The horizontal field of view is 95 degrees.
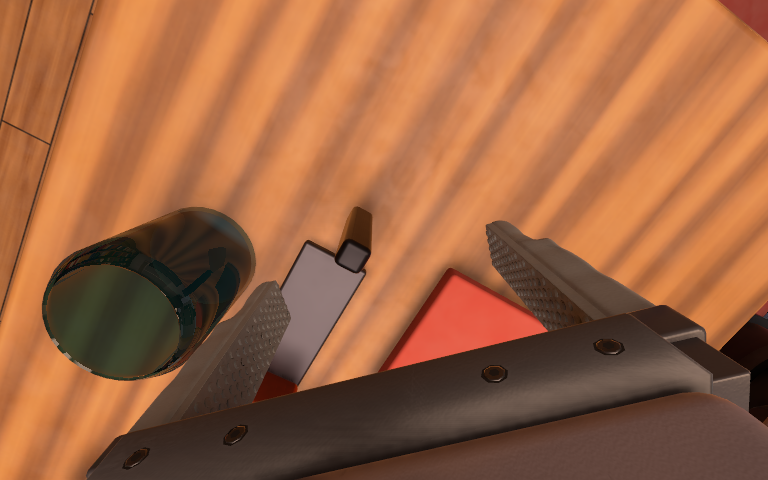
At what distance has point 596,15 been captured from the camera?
25.8cm

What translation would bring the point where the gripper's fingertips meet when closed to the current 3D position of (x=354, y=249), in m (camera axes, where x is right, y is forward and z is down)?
(-0.017, 0.014, -0.012)

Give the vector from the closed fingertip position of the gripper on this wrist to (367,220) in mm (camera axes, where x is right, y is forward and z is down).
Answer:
(-12, 74, -32)

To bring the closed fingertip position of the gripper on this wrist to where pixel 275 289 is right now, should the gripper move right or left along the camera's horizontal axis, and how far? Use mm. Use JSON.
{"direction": "left", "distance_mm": 56}

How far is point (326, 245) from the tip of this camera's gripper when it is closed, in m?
0.132

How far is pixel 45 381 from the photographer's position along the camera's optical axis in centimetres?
34.1

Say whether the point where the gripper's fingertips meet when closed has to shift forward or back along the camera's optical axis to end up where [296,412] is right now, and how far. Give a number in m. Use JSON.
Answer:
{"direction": "back", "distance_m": 0.116}

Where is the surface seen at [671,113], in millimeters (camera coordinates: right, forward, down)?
(228, 280, -100)

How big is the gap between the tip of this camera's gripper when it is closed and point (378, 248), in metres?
0.123

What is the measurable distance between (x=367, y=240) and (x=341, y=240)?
0.054 ft

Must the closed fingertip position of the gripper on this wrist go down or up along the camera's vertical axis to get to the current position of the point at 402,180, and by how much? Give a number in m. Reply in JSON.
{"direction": "up", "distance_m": 0.066}

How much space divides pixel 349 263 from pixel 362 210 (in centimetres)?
8.6

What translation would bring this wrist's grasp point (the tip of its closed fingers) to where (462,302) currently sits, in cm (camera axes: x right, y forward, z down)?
(6.7, 11.6, 3.6)

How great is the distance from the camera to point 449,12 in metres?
0.255

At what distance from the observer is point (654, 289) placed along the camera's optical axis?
32.6 centimetres

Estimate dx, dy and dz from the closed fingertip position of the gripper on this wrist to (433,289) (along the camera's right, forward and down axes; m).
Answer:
(0.045, 0.136, 0.028)

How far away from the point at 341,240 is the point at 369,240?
0.017 metres

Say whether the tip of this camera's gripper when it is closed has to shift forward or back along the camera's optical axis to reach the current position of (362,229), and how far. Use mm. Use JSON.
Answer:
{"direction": "forward", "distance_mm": 45}

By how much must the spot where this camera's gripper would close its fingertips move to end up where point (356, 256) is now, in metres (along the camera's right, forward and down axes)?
(-0.016, 0.015, -0.008)

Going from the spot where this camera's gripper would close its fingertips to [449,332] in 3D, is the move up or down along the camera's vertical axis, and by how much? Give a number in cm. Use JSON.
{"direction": "down", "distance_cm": 6.4}
